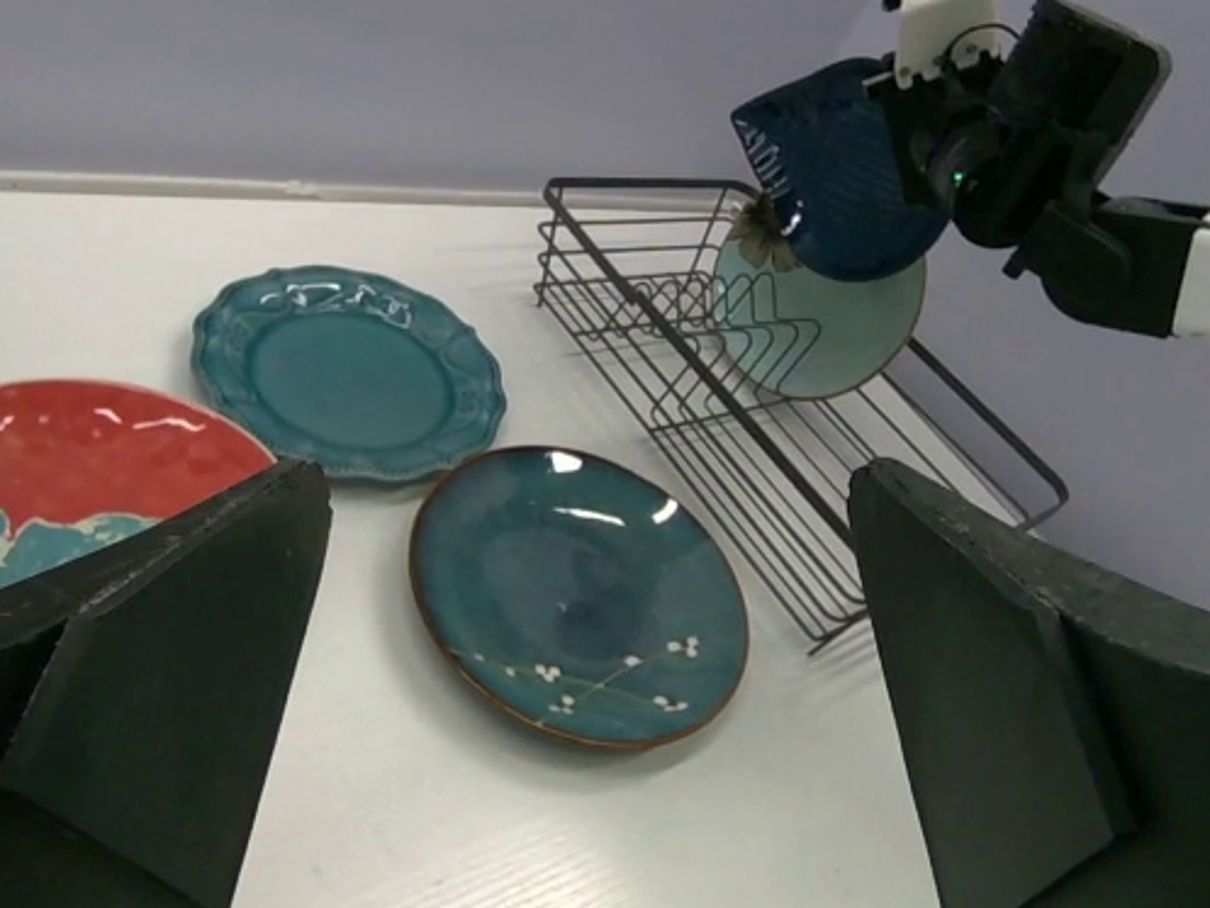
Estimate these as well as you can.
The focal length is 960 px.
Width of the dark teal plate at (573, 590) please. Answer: 20.8 centimetres
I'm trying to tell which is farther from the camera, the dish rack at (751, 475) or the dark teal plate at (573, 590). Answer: the dish rack
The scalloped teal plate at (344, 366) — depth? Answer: 64.3 centimetres
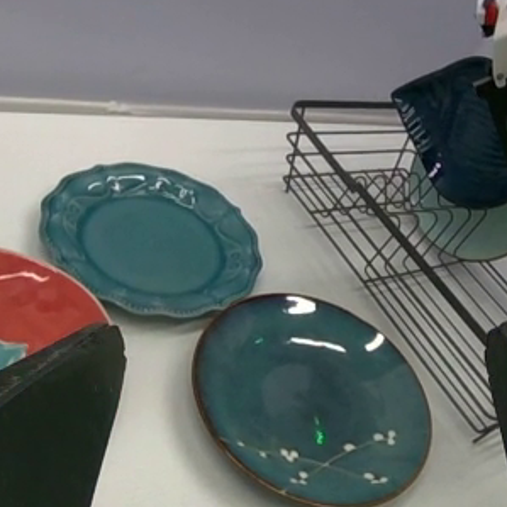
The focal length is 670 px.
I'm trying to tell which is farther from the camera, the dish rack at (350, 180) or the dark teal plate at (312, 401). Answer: the dish rack
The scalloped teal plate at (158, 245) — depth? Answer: 62.8 centimetres
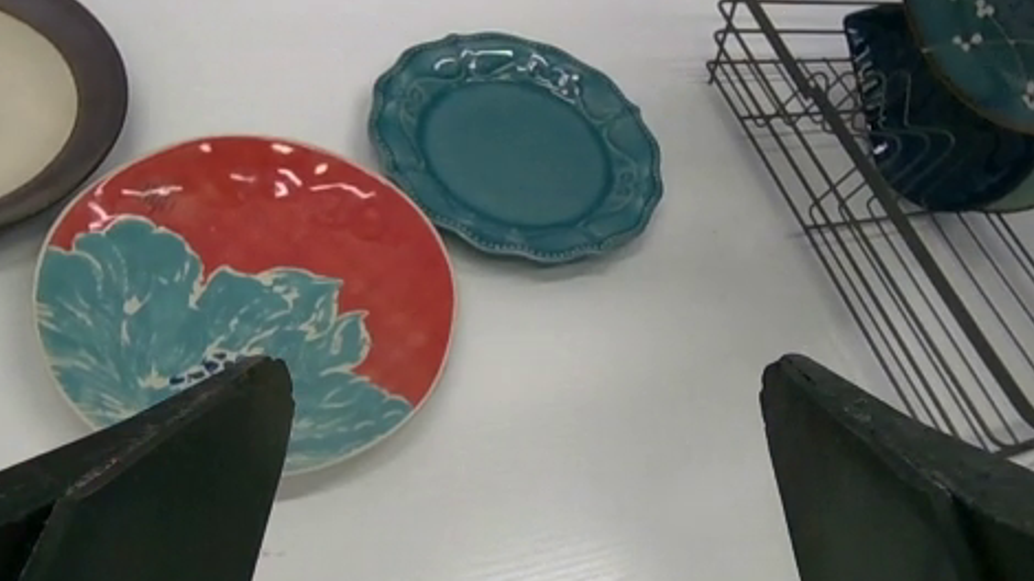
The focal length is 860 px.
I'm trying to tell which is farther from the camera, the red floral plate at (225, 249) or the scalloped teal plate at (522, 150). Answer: the scalloped teal plate
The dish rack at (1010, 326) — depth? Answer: 65.6 centimetres
